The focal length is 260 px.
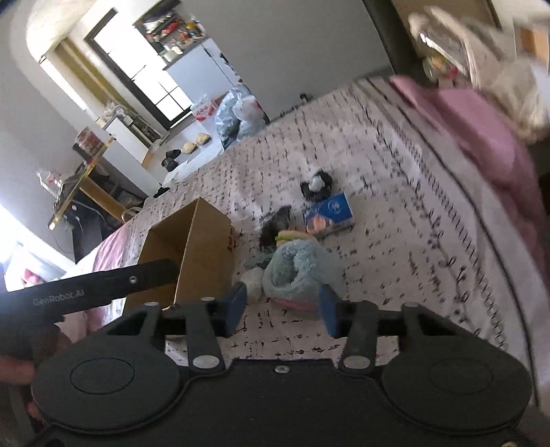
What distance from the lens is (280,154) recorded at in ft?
1.784

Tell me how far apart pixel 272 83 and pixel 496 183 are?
1.424 meters

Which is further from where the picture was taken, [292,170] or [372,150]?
[292,170]

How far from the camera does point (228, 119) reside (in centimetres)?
165.9

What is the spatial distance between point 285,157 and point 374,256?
312mm

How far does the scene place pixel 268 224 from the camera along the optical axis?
0.383 meters

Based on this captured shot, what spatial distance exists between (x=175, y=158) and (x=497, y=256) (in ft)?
8.226

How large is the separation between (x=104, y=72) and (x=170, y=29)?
42.84 inches

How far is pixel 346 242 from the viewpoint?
0.341 m

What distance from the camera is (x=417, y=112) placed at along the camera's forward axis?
0.386 metres

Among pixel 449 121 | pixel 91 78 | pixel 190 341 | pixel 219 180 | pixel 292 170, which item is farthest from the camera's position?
pixel 91 78

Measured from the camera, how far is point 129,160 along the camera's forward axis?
1776 millimetres

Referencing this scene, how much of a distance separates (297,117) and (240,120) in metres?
1.242

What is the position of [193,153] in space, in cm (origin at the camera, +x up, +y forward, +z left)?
(63.9, 208.4, 78.0)

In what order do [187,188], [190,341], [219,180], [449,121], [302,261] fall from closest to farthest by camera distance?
[190,341]
[302,261]
[449,121]
[219,180]
[187,188]

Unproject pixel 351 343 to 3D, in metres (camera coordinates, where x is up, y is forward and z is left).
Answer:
(-0.033, 0.065, -0.019)

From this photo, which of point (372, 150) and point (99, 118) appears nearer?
point (372, 150)

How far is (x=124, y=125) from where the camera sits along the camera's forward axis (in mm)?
2545

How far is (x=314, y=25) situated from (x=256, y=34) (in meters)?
0.335

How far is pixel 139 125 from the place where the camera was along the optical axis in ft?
9.128

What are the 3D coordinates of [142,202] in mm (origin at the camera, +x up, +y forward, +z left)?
(185, 1744, 1070)

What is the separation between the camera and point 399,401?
0.040 m

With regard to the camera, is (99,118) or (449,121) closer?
(449,121)
